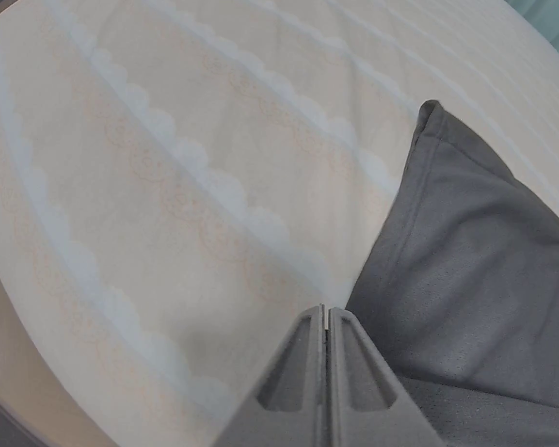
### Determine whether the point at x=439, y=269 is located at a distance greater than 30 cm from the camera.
no

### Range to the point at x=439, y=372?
10.9 cm

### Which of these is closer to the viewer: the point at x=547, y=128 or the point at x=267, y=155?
the point at x=267, y=155

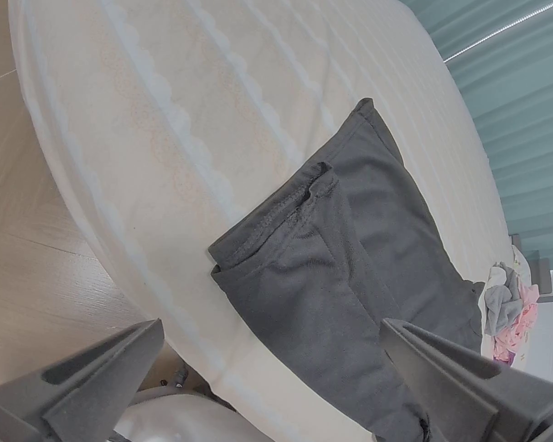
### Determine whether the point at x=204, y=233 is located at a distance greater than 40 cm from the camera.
no

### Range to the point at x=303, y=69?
23.1 cm

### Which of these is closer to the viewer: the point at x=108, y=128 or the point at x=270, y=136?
the point at x=108, y=128

